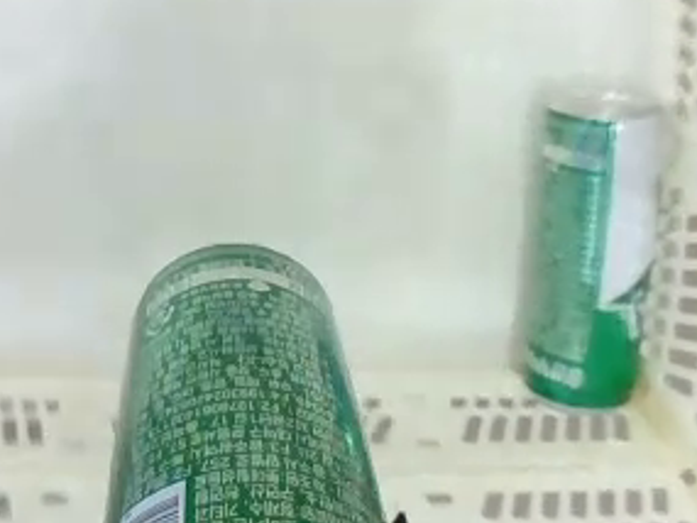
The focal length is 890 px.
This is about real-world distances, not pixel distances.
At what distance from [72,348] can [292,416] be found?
29.1cm

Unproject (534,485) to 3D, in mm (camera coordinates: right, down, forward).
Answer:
(74, 85, 335)

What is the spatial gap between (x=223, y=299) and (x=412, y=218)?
0.23m

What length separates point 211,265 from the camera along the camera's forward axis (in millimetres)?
199

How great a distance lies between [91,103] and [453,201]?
16.7 centimetres

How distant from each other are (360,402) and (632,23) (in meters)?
0.21

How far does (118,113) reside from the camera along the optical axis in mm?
381

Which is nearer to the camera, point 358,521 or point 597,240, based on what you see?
point 358,521

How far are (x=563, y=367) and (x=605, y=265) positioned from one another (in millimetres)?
50

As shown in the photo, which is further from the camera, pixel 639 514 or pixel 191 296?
pixel 639 514

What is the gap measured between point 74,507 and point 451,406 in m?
0.17

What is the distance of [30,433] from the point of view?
363 mm

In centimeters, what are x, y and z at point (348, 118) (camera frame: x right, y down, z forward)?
(0.1, -6.3, 38.8)

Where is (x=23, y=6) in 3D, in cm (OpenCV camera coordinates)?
(-13.9, -11.6, 36.3)

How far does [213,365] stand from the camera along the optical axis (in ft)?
0.53

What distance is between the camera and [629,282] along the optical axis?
366mm

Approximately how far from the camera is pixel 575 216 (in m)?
0.36

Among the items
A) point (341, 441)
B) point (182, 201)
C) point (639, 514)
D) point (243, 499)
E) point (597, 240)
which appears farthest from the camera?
point (182, 201)

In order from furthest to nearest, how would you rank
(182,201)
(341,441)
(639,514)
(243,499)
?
(182,201), (639,514), (341,441), (243,499)

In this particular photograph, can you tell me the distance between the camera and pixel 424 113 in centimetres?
39.0

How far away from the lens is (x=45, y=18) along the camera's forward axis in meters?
0.36

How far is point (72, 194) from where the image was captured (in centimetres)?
39.0

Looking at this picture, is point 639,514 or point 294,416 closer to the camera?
point 294,416
